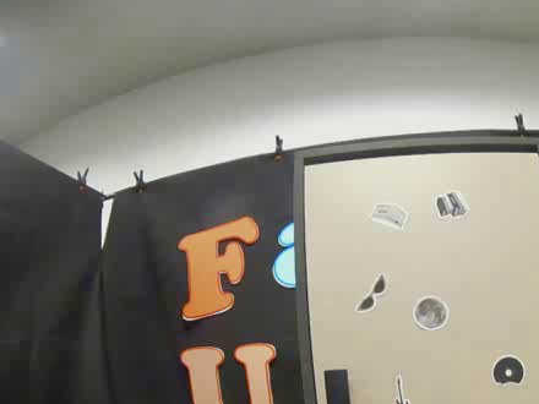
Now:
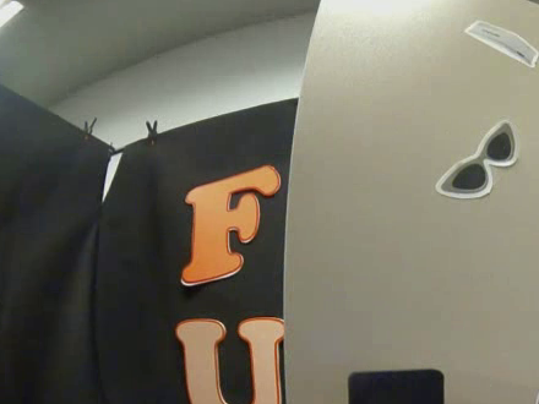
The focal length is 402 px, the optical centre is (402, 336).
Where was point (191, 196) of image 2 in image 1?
[183, 243]
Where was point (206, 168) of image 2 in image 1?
[194, 218]
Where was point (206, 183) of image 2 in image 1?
[195, 232]
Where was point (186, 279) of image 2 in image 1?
[187, 315]
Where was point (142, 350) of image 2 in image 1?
[151, 375]
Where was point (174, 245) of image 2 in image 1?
[172, 286]
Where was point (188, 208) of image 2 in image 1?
[181, 254]
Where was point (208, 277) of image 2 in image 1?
[206, 313]
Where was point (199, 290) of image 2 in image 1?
[198, 324]
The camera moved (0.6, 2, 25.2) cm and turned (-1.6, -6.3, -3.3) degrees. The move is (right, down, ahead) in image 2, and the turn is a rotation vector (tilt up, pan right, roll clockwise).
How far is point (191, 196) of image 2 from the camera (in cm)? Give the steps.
Match in image 1: (183, 243)
Lens distortion: too large to triangulate
Estimated depth ≈ 82.6 cm
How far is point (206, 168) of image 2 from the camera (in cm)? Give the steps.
Match in image 1: (194, 218)
Lens distortion: too large to triangulate
Estimated depth ≈ 83.1 cm
